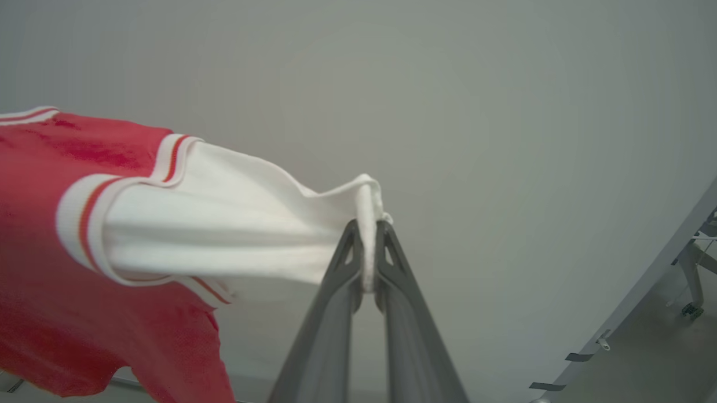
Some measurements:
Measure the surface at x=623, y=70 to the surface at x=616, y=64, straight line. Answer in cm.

1

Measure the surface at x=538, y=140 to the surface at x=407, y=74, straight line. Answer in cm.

17

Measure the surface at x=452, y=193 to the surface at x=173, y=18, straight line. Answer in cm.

37

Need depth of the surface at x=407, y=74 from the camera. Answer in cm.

30

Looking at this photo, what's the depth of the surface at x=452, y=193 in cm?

36

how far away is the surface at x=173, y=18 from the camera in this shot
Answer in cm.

29

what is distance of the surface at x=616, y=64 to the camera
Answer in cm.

29

